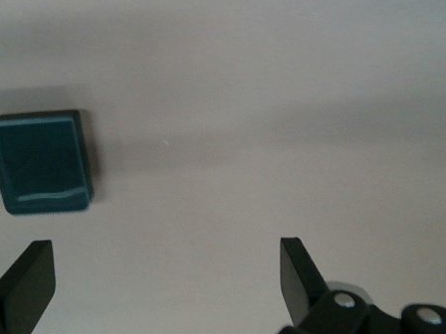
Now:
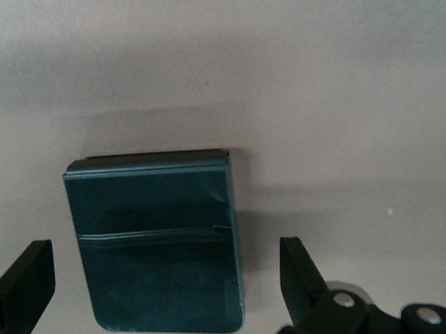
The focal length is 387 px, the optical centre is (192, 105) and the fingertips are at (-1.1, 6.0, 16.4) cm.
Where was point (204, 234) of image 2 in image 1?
[63, 156]
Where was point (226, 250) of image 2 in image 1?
[75, 165]
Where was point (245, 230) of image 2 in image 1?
[91, 154]
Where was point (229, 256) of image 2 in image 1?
[77, 169]
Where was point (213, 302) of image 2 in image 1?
[71, 195]
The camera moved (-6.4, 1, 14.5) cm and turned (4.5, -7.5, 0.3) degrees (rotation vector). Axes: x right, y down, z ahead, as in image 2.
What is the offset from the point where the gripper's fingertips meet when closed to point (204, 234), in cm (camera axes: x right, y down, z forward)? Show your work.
Same point in image 1: (63, 156)
Lens distortion: small
Corrected for the turn = (63, 156) rotated by (-4.5, 7.5, -0.3) degrees = (116, 186)
Shift in x = 116 - 204 = -88 px
Pixels from centre = 116 - 192 = -76 px
Depth = (focal length * move right - pixels from centre * move ahead) / shift = (387 * (-6.4) - (-76) * 14.5) / (-88) = (-2476.8 - (-1102)) / (-88) = -1374.8 / (-88) = 15.6 cm
Right of the camera = (x - centre x) * depth / focal length = (204 - 192) * 15.6 / 387 = 0.5 cm
Down from the camera = (y - centre y) * depth / focal length = (234 - 105) * 15.6 / 387 = 5.2 cm
Offset = (right, down, depth) - fingertips = (0.5, 5.2, 15.6) - (-1.1, 6.0, 16.4) = (1.6, -0.8, -0.8) cm
Between the fingers? yes
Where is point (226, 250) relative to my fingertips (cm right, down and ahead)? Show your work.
Same point in image 1: (75, 165)
Lens distortion: small
Corrected for the turn = (75, 165) rotated by (-4.5, 7.5, -0.3) degrees = (128, 195)
Shift in x = 128 - 226 = -98 px
Pixels from centre = 128 - 192 = -64 px
Depth = (focal length * move right - pixels from centre * move ahead) / shift = (387 * (-6.4) - (-64) * 14.5) / (-98) = (-2476.8 - (-928)) / (-98) = -1548.8 / (-98) = 15.8 cm
Right of the camera = (x - centre x) * depth / focal length = (226 - 192) * 15.8 / 387 = 1.4 cm
Down from the camera = (y - centre y) * depth / focal length = (250 - 105) * 15.8 / 387 = 5.9 cm
Offset = (right, down, depth) - fingertips = (1.4, 5.9, 15.8) - (-1.1, 6.0, 16.4) = (2.5, -0.1, -0.6) cm
Between the fingers? maybe
